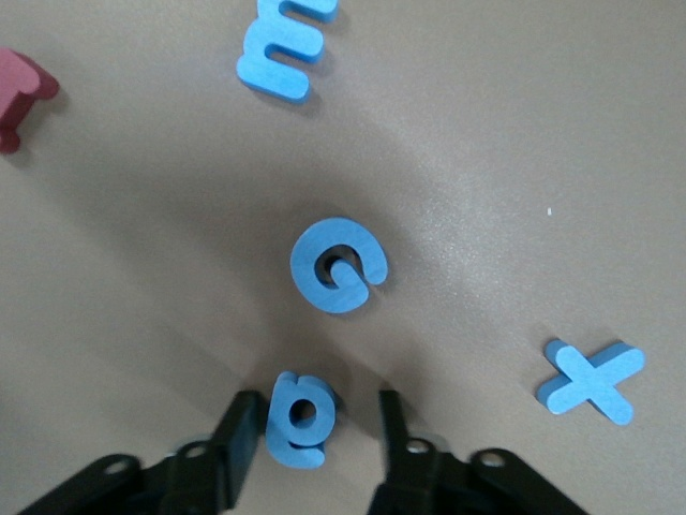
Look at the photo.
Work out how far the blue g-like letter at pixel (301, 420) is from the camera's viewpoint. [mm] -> Approximately 152 mm
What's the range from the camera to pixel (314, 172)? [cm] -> Approximately 14.2 cm
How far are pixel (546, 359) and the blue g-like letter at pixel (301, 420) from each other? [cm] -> Approximately 9.2 cm
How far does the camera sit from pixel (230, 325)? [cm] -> Approximately 14.9 cm
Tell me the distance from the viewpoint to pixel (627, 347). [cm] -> Approximately 14.6 cm
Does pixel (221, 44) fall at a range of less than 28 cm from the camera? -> Yes
